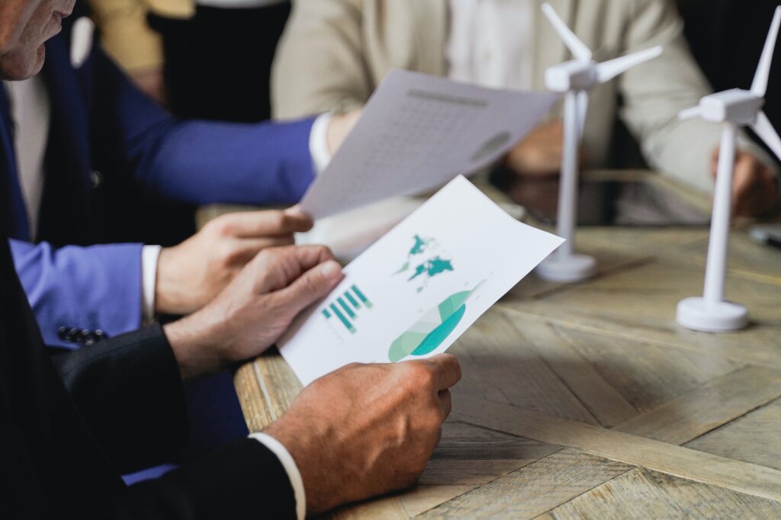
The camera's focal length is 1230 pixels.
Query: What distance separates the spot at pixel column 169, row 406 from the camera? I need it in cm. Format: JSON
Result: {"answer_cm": 119.2}
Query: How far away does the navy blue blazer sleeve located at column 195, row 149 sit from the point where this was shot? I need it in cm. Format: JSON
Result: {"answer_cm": 168.3}
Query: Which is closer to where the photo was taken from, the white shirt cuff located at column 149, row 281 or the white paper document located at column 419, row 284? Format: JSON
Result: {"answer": "white paper document"}
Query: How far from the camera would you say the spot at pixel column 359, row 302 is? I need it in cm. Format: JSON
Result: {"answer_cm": 114.7}
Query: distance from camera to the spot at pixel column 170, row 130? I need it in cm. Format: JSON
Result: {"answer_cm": 174.0}
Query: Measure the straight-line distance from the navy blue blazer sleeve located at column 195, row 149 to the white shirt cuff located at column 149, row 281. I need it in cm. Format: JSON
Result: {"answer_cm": 41.3}
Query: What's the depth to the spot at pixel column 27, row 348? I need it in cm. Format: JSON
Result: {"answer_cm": 96.4}
